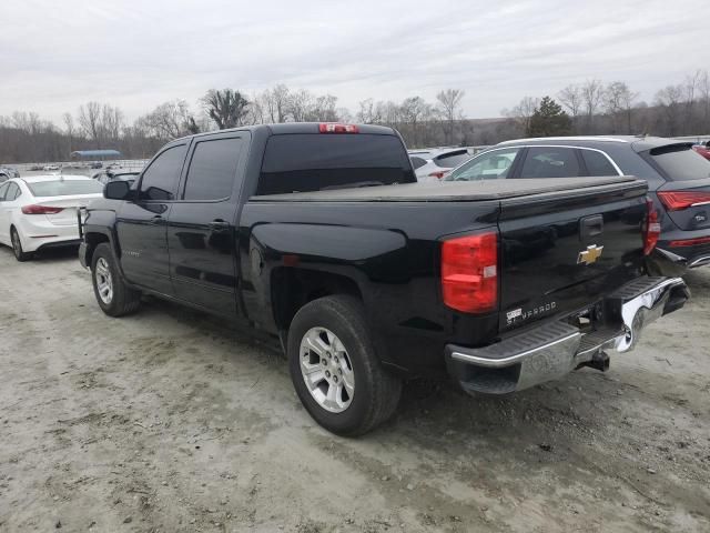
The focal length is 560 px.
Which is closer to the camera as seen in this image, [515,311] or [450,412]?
[515,311]

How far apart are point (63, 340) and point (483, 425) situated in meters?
4.27

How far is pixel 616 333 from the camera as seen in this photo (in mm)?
3170

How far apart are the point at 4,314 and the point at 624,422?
673 cm

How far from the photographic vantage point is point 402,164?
500 cm

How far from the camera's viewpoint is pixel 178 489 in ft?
9.75

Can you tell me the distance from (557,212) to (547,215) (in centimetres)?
10

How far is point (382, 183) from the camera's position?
4746 mm

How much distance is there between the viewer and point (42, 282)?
8469mm

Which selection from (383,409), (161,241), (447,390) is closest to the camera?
(383,409)

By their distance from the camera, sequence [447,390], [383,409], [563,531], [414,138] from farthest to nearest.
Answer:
1. [414,138]
2. [447,390]
3. [383,409]
4. [563,531]

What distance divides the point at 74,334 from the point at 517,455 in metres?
4.61

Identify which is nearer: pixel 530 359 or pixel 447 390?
pixel 530 359

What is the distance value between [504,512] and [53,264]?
9637mm

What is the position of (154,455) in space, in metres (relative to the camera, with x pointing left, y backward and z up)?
(1.19, -3.31, -1.12)

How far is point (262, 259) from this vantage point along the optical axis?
368cm

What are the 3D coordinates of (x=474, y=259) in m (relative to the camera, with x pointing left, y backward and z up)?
(-0.55, -2.54, 0.03)

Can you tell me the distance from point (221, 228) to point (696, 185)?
472cm

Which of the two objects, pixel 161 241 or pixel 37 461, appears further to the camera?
pixel 161 241

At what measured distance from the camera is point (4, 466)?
3.23 m

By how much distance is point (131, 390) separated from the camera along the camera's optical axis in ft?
14.0

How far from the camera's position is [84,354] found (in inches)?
201

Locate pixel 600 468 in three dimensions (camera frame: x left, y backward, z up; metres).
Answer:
(-1.32, -2.99, -1.08)
